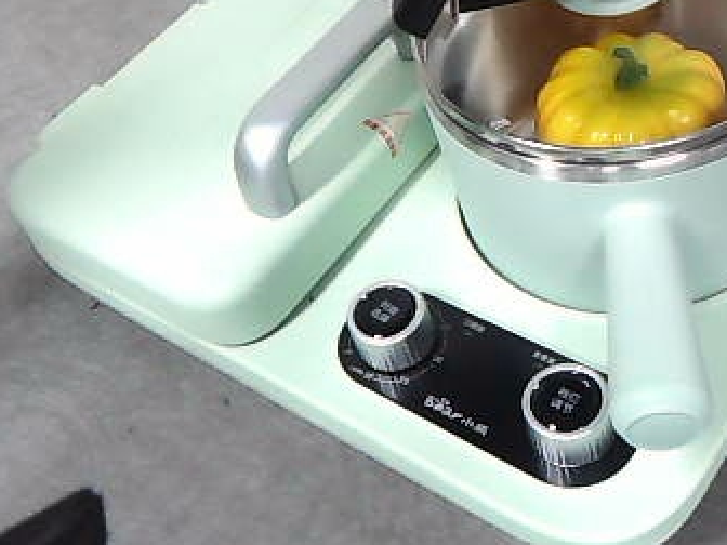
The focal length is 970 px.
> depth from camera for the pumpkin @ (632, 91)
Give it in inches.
15.4 inches
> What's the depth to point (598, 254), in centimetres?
35.9 centimetres
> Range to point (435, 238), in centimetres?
43.8 centimetres
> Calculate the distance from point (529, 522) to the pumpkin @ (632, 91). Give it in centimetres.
17.7 centimetres
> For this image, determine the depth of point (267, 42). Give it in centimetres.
50.1 centimetres
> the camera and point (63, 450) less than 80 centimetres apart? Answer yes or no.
yes
